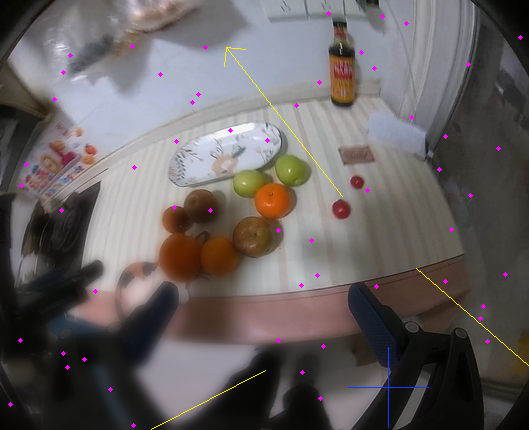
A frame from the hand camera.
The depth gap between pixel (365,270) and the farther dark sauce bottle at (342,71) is 5.3 centimeters.
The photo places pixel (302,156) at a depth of 40.8 centimeters.
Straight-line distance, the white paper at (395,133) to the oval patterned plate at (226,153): 39.7 centimeters.
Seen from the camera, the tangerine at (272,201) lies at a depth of 33.0 centimeters.
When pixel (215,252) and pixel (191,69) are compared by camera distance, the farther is pixel (191,69).
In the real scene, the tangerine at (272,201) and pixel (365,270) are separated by 18.9 centimeters, point to point.
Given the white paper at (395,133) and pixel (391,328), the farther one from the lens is the white paper at (395,133).
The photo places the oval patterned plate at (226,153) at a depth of 45.0 centimeters.
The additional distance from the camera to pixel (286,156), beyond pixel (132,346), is 29.7 centimeters.
